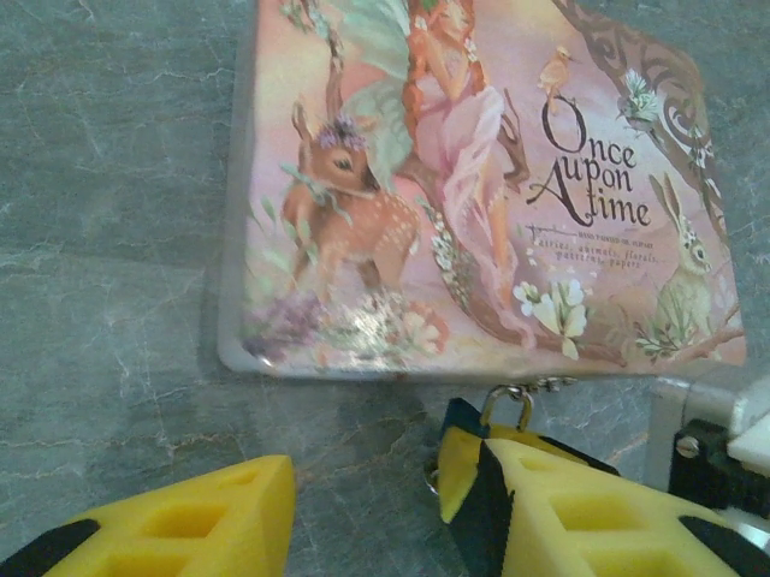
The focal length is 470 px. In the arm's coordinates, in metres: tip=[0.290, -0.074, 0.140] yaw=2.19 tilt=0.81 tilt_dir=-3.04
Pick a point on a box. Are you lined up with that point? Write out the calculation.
Box: pixel (397, 216)
Where the gripper would land if lowered vertically: (251, 431)
Gap right in the picture ≈ 0.027 m
Gap up in the picture ≈ 0.073 m
Picture right, in the arm's axes = (cos(yaw), sin(yaw)) = (cos(2.19), sin(2.19)) = (-0.580, 0.814)
Picture up, in the arm's axes = (-sin(yaw), cos(yaw)) = (-0.814, -0.580)
Move = gap right * picture right + gap up * picture up = 0.027 * (-0.580, 0.814) + 0.073 * (-0.814, -0.580) = (-0.075, -0.020) m
New position = tip + move = (0.290, -0.074) + (-0.075, -0.020) = (0.215, -0.094) m
Distance to move = sqrt((-0.075)^2 + (-0.020)^2) = 0.078 m
Lined up (within 0.02 m)? 0.078 >= 0.02, so no
